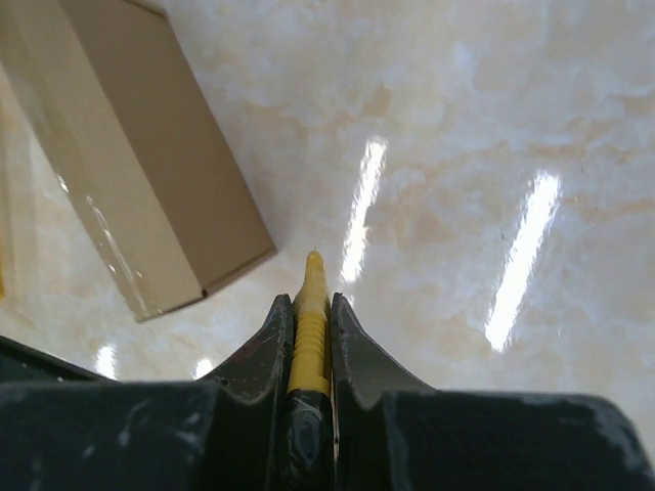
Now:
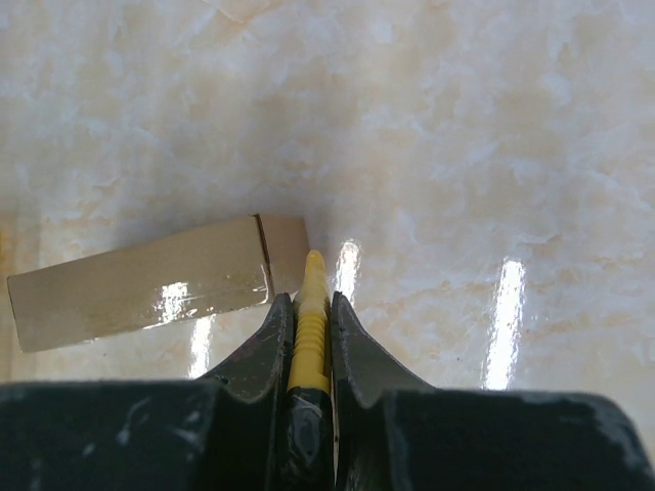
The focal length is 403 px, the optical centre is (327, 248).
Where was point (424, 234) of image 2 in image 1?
[484, 78]
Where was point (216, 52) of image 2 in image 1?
out of view
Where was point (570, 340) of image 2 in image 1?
[648, 223]
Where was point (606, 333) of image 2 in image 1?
out of view
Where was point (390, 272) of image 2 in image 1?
[434, 126]
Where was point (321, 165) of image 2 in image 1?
out of view
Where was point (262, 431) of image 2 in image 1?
on the gripper
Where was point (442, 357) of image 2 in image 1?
[484, 233]
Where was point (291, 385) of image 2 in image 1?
on the gripper
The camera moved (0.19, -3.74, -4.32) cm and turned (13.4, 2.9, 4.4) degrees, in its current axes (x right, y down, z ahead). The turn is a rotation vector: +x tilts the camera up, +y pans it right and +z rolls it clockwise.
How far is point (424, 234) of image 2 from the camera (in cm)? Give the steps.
Match in image 1: (484, 78)
Lens distortion: small
Corrected for the turn = (484, 78) rotated by (-13.4, -2.9, -4.4) degrees = (442, 173)
Shift in y = 173 - 234 = -61 px
Pixels from centre = 173 - 248 = -75 px
Depth = (focal length * move down - pixels from centre * move ahead) / shift = (403 * (-3.74) - (-75) * (-4.32)) / (-61) = (-1507.22 - 324) / (-61) = -1831.22 / (-61) = 30.0 cm
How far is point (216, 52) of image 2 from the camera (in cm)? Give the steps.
Match in image 1: out of view, so can't triangulate
Depth by eye: about 32.3 cm
